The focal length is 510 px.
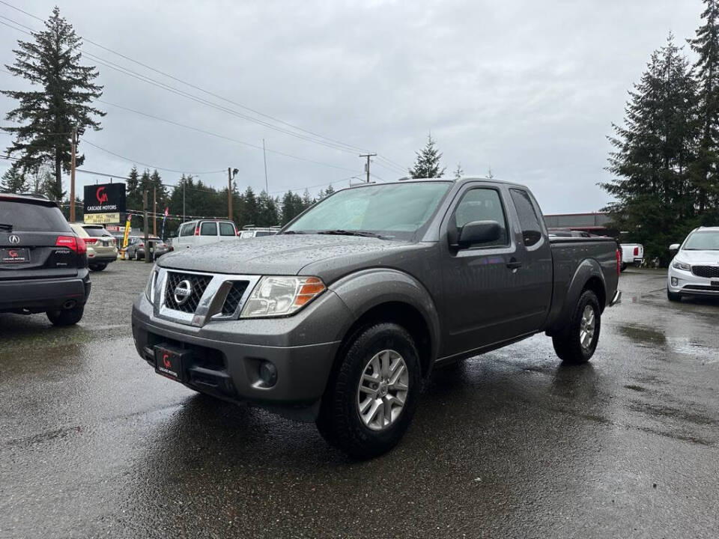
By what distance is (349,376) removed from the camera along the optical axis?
274 cm

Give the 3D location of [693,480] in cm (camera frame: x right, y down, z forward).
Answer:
(182, 115, 276)

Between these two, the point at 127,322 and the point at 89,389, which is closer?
the point at 89,389

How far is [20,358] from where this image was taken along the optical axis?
204 inches

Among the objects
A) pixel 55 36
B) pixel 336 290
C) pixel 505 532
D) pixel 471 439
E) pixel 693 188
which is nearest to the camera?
pixel 505 532

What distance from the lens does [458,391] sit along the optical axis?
433 centimetres

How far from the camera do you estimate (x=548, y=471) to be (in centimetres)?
284

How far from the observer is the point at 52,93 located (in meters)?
45.0

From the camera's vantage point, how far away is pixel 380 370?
2.96m

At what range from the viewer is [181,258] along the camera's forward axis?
324 centimetres

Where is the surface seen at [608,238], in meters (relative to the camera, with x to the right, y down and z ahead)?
(2.88, -0.36, 5.85)

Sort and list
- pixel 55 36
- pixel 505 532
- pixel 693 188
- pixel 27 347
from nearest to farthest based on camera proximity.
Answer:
pixel 505 532
pixel 27 347
pixel 693 188
pixel 55 36

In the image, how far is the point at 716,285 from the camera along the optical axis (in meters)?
10.1

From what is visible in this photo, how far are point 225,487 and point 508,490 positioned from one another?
1.46m

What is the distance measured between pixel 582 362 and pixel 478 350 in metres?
2.03

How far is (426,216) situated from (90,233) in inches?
630

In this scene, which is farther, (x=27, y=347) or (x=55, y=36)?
(x=55, y=36)

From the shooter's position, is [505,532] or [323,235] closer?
[505,532]

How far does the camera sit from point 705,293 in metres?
10.3

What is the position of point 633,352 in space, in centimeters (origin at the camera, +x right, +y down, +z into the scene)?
(327, 99, 602)

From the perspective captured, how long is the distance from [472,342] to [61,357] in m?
4.21

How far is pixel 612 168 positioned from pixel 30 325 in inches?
1268

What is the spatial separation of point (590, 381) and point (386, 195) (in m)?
2.60
